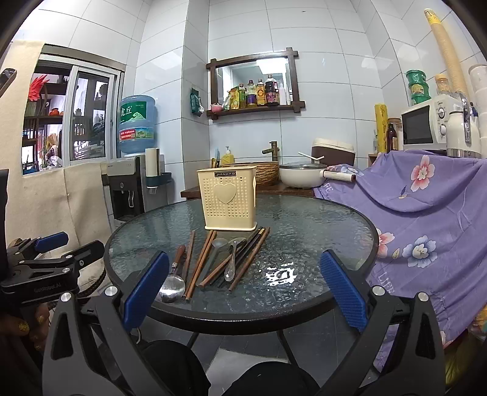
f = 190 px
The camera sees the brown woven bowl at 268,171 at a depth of 106.5 cm.
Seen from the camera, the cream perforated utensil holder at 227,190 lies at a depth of 44.7 cm.
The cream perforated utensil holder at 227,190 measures 13.4 cm across.
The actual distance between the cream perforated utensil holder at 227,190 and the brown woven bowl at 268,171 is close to 65.7 cm.
